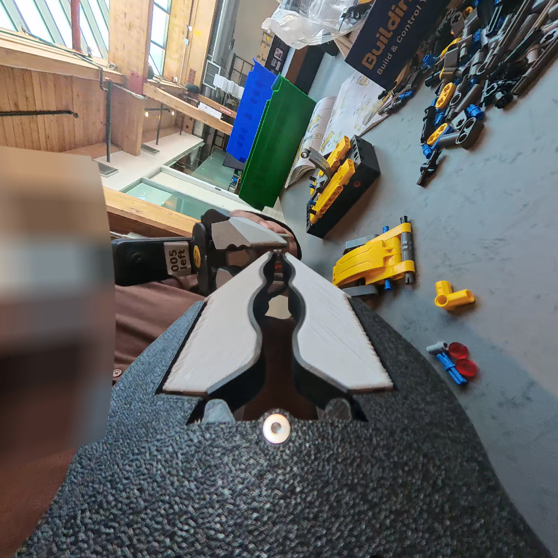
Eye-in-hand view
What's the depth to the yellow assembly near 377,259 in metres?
Approximately 0.176 m
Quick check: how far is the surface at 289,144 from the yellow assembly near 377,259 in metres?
Approximately 0.518 m
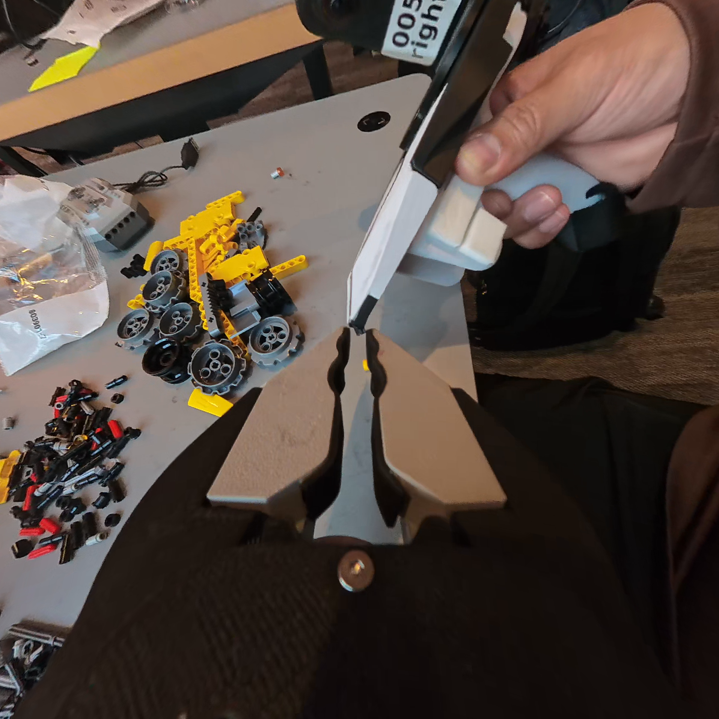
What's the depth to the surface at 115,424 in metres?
Approximately 0.220 m
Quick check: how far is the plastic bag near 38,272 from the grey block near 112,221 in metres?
Approximately 0.080 m
